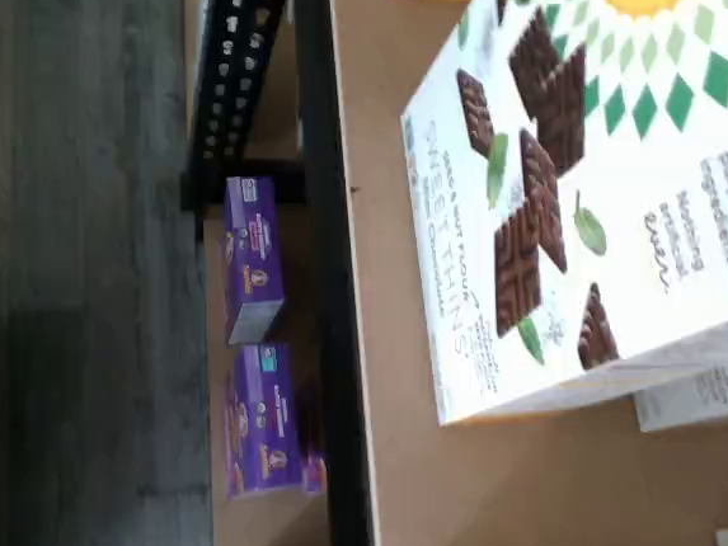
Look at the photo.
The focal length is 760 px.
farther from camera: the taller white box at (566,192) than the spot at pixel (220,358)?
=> No
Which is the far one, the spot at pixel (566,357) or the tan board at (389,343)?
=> tan board at (389,343)
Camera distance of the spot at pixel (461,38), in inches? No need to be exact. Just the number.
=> 11
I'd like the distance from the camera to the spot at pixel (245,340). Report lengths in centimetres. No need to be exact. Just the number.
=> 95
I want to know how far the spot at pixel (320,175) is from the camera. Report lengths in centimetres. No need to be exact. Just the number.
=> 38
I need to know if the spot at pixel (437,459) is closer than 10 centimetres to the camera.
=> No
